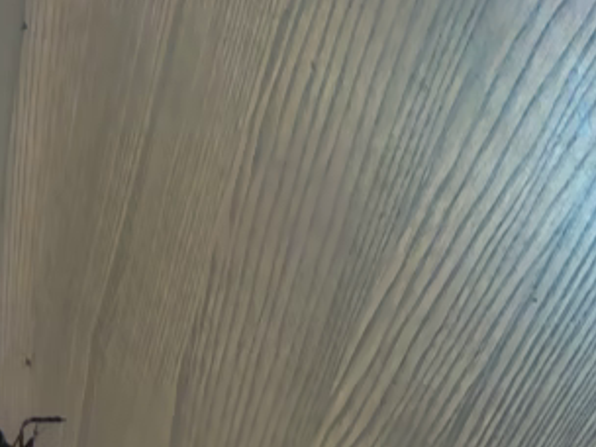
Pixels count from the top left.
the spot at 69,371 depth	0.59 m
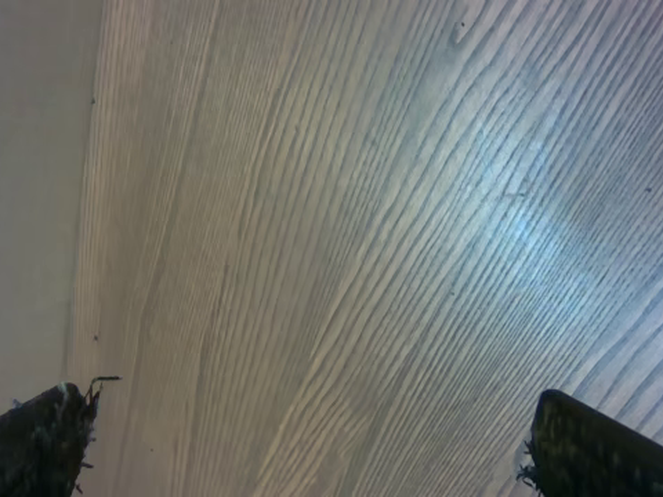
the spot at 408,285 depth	0.33 m
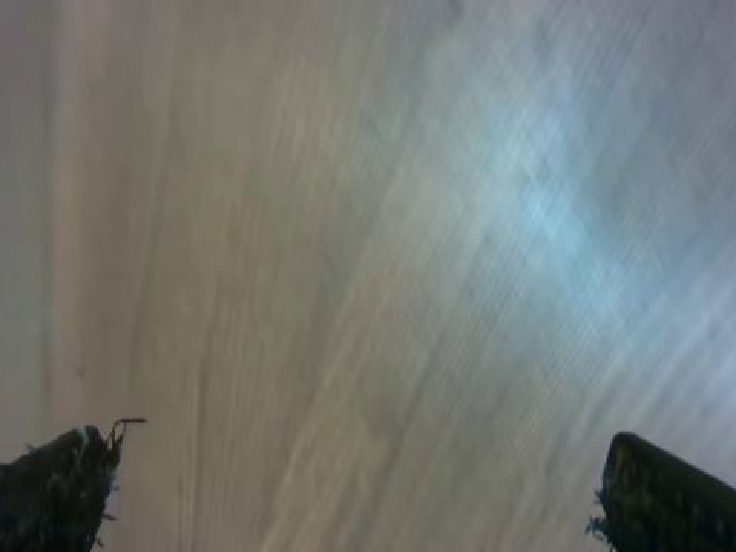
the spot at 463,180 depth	0.29 m
